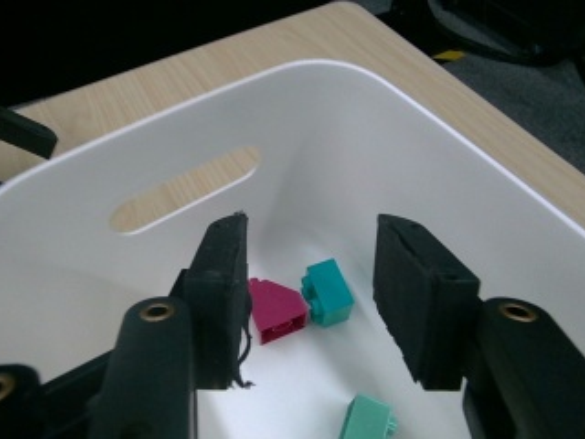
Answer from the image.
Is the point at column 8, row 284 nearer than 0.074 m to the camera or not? No
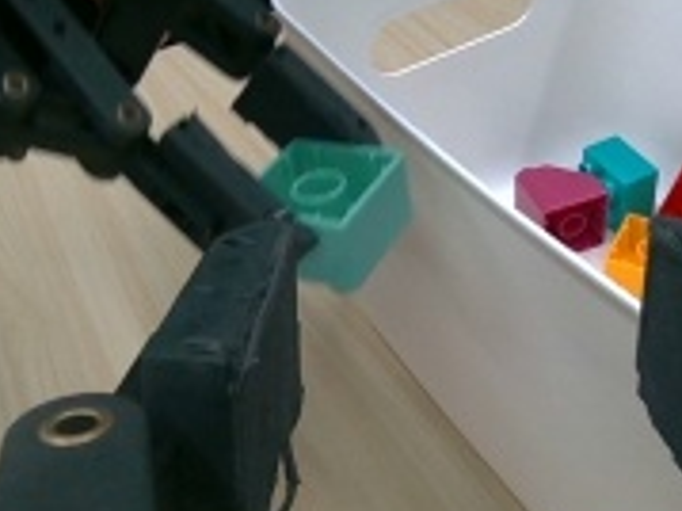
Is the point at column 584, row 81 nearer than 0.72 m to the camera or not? Yes
